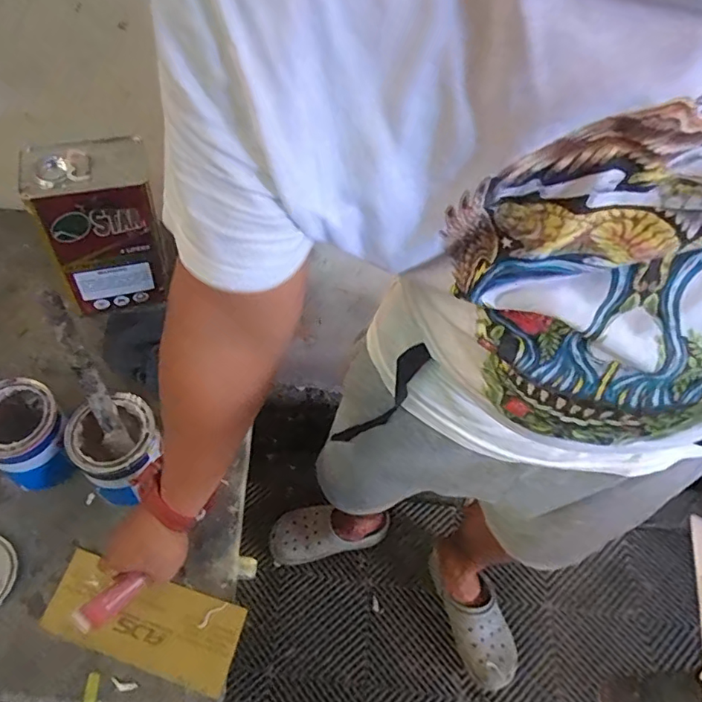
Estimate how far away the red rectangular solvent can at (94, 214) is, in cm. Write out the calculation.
Opposite edges: (73, 141), (117, 308)
Real size ≈ 26.5 cm
Size in pixels = √((117 − 73)² + (308 − 141)²) = 173 px
Focal length ≈ 530 px
Depth = focal length × real size / size in pixels = 530 × 26.5 / 173 = 81.2 cm
